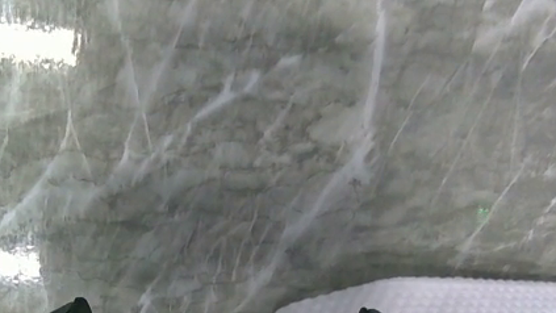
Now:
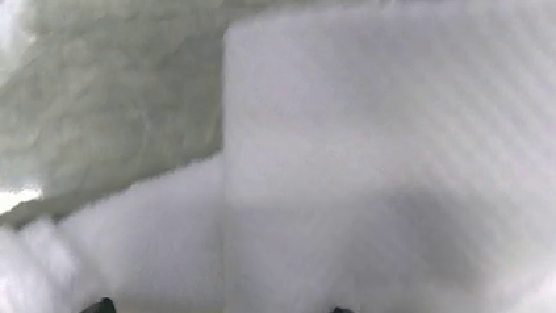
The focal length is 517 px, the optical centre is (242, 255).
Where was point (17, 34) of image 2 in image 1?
out of view
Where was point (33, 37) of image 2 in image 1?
out of view
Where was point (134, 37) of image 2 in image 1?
out of view
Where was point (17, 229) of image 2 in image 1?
out of view
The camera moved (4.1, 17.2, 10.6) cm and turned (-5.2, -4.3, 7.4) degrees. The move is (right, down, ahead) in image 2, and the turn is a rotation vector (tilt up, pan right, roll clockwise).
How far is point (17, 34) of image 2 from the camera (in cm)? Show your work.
Same point in image 1: out of view, so can't triangulate
Estimated depth ≈ 14.1 cm
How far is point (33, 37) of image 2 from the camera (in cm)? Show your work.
Same point in image 1: out of view, so can't triangulate
Estimated depth ≈ 14.2 cm
